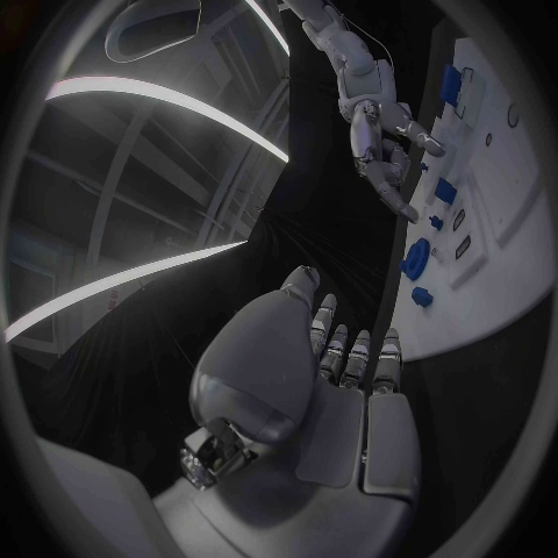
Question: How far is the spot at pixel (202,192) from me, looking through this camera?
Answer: 2.108 m

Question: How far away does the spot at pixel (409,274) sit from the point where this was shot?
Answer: 0.184 m

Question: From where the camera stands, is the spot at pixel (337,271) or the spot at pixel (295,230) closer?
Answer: the spot at pixel (337,271)

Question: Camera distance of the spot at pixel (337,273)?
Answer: 1.038 m

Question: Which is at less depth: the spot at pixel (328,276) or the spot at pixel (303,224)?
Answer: the spot at pixel (328,276)

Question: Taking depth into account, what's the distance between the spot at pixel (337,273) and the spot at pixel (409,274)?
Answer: 0.876 m

